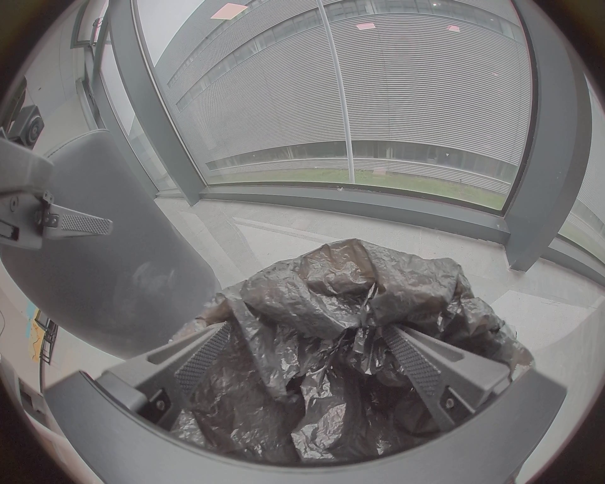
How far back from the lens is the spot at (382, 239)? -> 15.6 in.
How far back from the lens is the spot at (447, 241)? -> 13.2 in.
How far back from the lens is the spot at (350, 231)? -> 17.6 in.
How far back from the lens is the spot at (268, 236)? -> 20.2 in.
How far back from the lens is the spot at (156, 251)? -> 8.4 in.
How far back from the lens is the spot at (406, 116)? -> 11.3 in.
